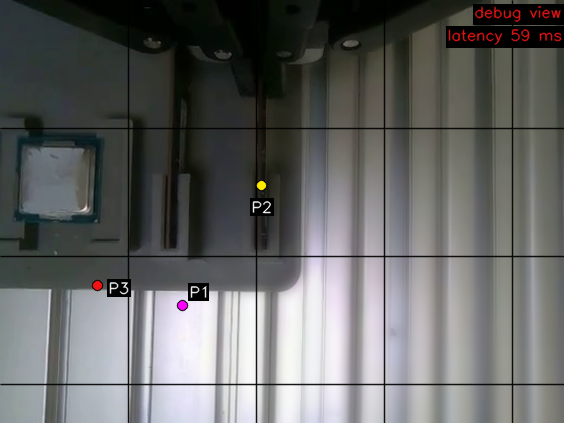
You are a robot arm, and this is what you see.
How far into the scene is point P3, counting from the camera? The camera is separated from point P3 by 7.3 inches.
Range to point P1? The depth of point P1 is 7.5 inches.
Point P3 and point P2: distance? The straight-line distance between point P3 and point P2 is 3.4 inches.
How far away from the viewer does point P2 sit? In this image, the depth of point P2 is roughly 6.9 inches.
